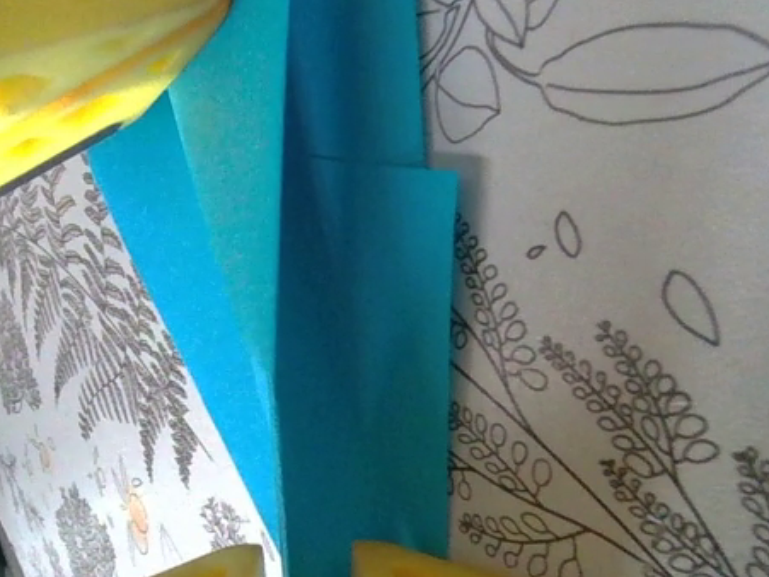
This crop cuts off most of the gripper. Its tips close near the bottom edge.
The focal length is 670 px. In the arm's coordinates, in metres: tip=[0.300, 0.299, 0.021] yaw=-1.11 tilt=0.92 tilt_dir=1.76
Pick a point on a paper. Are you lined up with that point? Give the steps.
Paper: pixel (357, 338)
Where the gripper would land, going straight down: (310, 574)
Offset right in the picture ≈ 0.003 m
Offset up in the picture ≈ 0.034 m
Picture right, in the arm's axes = (cos(yaw), sin(yaw)) = (cos(-1.11), sin(-1.11)) = (0.445, -0.896)
Picture up, in the arm's axes = (-sin(yaw), cos(yaw)) = (0.896, 0.445)
Move = offset right × picture right + offset up × picture up = 0.003 × (0.445, -0.896) + 0.034 × (0.896, 0.445) = (0.032, 0.012) m
Target = tip + move = (0.300, 0.299) + (0.032, 0.012) = (0.332, 0.311) m
Length of the move = √(0.032² + 0.012²) = 0.034 m
Lined up (within 0.02 m)? 0.034 ≥ 0.02, so no
